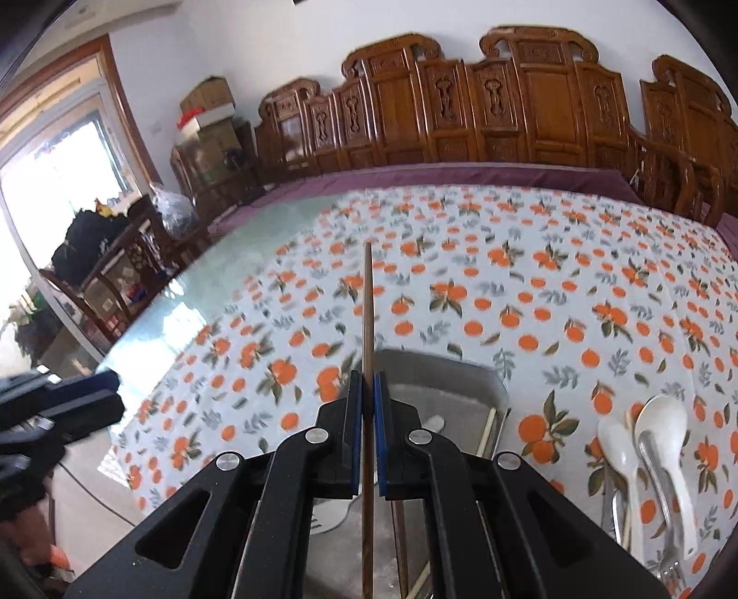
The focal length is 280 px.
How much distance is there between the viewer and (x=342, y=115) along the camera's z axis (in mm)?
1247

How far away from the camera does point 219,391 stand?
1.059 ft

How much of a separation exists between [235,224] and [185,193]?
828 mm

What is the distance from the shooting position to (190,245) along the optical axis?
151.8 centimetres

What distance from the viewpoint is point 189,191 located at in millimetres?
1525

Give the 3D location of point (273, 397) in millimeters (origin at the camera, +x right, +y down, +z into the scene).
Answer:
(-105, 97, 296)

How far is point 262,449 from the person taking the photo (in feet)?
0.81

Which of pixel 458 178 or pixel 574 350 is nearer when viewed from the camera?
pixel 574 350

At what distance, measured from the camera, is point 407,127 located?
44.11 inches

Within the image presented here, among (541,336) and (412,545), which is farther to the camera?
(541,336)

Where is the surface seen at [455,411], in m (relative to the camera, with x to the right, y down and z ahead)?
(0.076, 0.086, 0.225)

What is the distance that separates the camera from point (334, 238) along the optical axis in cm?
54.2

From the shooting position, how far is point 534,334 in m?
0.26

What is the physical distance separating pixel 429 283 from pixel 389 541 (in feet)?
0.98

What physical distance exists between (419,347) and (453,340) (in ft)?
0.12

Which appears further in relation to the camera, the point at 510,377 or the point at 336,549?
the point at 510,377

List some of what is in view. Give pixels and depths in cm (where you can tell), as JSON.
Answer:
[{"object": "thin brown chopstick", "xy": [368, 313]}, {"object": "half-hidden metal tray", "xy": [461, 373], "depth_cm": 20.8}]

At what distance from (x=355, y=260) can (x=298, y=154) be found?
1.44 metres
